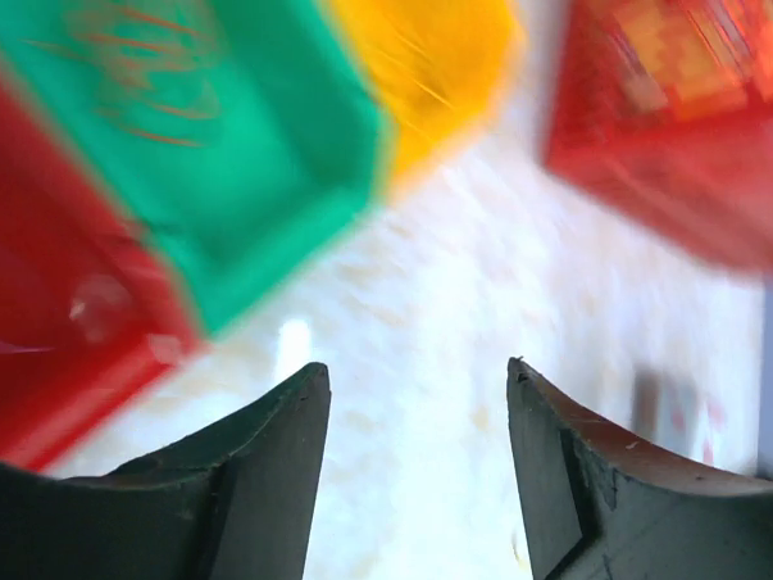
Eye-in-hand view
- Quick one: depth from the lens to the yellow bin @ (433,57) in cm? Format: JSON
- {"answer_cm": 32.7}
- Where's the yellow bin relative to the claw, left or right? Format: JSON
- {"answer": "right"}
